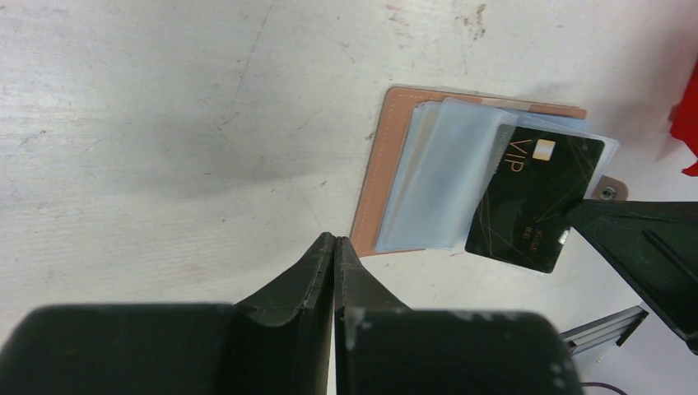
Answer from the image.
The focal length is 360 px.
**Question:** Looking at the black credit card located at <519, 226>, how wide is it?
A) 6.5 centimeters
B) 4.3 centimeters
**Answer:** B

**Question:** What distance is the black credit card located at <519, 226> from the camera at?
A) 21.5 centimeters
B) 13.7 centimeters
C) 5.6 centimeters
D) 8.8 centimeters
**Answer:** A

